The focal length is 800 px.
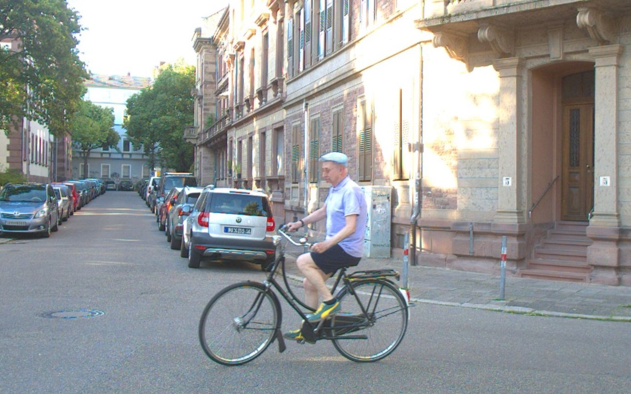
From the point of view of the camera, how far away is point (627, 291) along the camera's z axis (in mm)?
13207

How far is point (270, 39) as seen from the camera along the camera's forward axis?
3482cm

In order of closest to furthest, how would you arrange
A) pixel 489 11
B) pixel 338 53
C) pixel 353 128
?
1. pixel 489 11
2. pixel 353 128
3. pixel 338 53

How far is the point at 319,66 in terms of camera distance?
86.0ft

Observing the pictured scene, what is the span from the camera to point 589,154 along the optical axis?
16.0 m

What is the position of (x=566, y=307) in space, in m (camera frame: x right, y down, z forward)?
(3.69, 1.55, 11.80)

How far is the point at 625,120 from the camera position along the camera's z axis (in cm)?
1395

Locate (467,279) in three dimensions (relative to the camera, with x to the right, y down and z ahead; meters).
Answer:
(2.79, 1.43, 14.72)

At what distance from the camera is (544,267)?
1516cm

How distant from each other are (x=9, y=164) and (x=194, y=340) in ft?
171

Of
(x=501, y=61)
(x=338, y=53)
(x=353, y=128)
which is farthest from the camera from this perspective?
(x=338, y=53)

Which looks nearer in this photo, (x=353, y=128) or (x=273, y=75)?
(x=353, y=128)

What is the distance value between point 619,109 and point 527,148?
1958 millimetres

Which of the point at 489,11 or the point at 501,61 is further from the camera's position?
the point at 501,61

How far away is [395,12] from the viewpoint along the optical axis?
18.9 meters

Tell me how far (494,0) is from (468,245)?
15.2 ft

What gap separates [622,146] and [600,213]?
1190mm

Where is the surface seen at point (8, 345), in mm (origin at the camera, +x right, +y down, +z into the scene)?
(-2828, 1299, 7432)

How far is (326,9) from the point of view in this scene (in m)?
25.4

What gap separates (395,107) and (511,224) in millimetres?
4825

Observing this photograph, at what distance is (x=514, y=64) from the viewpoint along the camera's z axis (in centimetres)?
1532

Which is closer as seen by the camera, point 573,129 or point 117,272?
point 117,272

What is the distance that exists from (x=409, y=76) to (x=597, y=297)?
7.25 metres
